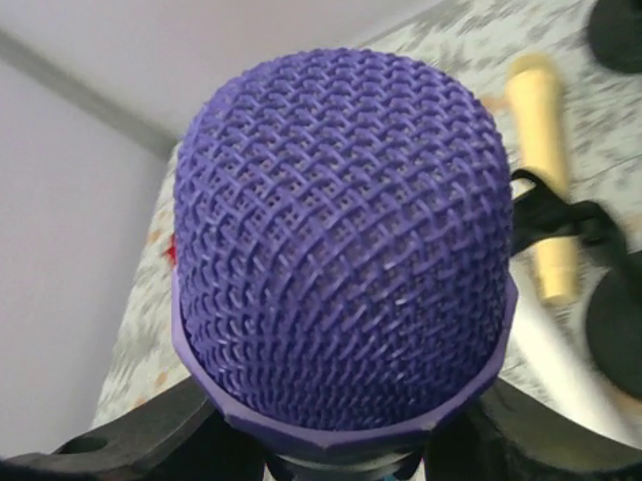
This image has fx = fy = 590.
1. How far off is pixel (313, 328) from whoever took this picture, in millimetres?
Approximately 67mm.
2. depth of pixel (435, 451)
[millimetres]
Pixel (435, 451) sits about 98mm away.
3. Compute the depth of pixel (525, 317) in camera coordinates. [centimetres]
41.9cm or so.
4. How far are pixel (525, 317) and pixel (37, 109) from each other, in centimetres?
Somewhere around 82.0cm.
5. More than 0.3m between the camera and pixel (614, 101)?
Yep.
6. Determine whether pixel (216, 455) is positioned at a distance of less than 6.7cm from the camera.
Nope.
